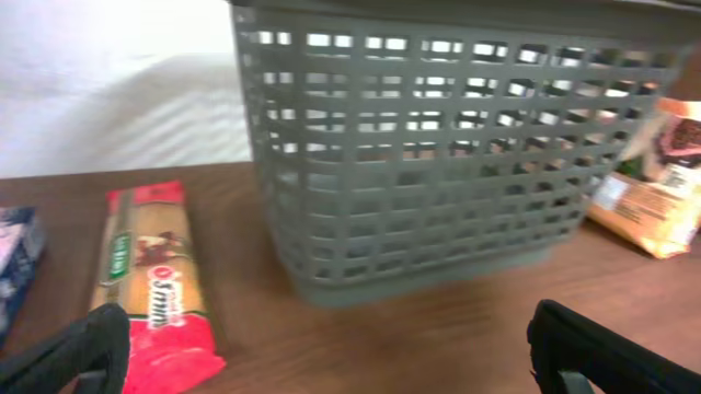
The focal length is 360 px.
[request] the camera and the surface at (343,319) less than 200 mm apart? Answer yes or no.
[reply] no
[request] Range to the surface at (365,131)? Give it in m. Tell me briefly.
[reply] The z-distance from the camera to the surface at (365,131) is 0.228 m.
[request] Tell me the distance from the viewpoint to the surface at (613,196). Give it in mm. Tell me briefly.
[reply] Measured from the camera, the surface at (613,196) is 482 mm away.
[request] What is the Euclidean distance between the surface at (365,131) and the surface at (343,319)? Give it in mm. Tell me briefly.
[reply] The distance of the surface at (365,131) from the surface at (343,319) is about 184 mm.
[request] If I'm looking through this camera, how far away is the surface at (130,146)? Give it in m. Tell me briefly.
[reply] From the lens, the surface at (130,146) is about 0.536 m away.
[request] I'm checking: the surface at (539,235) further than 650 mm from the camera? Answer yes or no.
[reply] no
